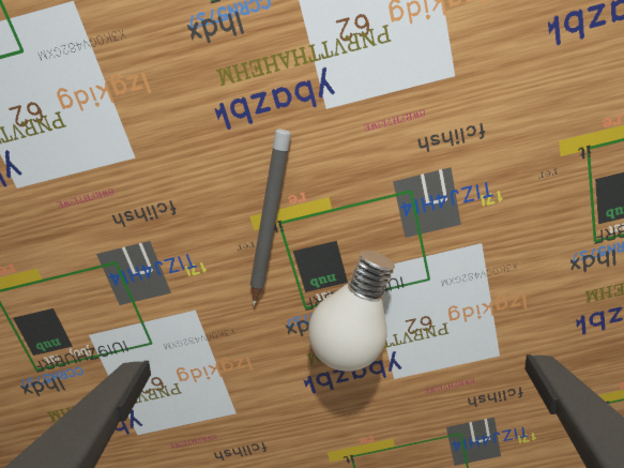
[request] From the fingertips, how far forward (along the gripper axis) is the pen in cm?
[reply] Around 24.6 centimetres
[request] Give the horizontal offset in the image from the fingertips to the bulb. [cm]
[reply] Right by 1.0 centimetres
[request] The bulb — how far ahead of the fingertips along the approach axis in cm?
[reply] Around 21.2 centimetres
[request] Please find the distance between point [332, 94] and the gripper's fingertips. [cm]
[reply] Around 25.9 centimetres
[request] wrist camera vertical offset from the gripper axis to point [436, 64]
[cm]
[reply] Up by 5.7 centimetres
[request] Move the end effector until it points at point [41, 27] — how far in each direction, sideways and vertical in cm?
[reply] Left by 18.0 centimetres, up by 7.9 centimetres
[request] How far forward must the end effector still travel before its fingertips draw level with point [436, 64] in cm?
[reply] Around 25.6 centimetres
